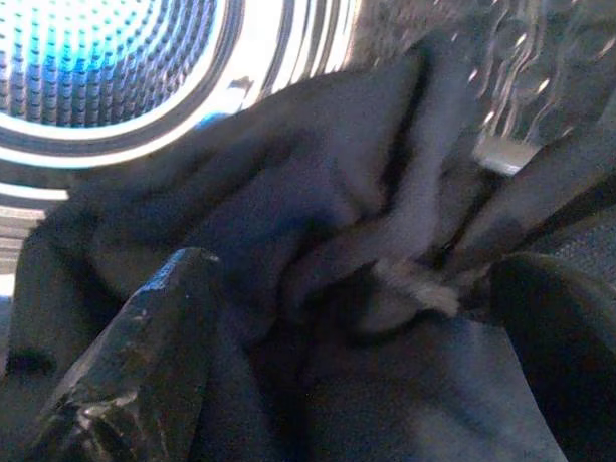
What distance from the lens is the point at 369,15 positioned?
440mm

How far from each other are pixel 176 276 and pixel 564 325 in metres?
0.07

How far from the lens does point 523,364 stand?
0.09m

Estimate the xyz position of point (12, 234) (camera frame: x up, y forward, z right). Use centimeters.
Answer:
(-0.3, 38.5, -27.6)

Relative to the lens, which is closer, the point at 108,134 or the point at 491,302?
the point at 491,302

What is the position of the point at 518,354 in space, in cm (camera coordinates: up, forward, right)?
(-2.7, 8.9, 4.7)

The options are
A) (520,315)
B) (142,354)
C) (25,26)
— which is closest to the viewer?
(142,354)

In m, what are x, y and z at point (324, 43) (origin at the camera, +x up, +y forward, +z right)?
(0.217, 0.472, 0.019)

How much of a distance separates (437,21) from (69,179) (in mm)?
394

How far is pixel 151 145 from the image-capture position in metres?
0.46

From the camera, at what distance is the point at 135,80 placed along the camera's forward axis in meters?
0.44

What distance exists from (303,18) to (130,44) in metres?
0.19

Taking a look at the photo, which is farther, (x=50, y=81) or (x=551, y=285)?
(x=50, y=81)

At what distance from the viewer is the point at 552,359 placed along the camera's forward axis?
0.08m

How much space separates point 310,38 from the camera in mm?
471

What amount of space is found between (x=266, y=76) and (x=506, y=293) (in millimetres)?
450

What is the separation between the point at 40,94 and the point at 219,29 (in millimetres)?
192

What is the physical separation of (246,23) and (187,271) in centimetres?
44.5

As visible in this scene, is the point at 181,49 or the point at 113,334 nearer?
the point at 113,334

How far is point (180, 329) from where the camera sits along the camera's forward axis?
7.1 centimetres

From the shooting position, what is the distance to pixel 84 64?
0.41m

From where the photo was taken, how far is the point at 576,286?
0.241 ft

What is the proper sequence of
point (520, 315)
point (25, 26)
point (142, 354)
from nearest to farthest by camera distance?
point (142, 354) < point (520, 315) < point (25, 26)
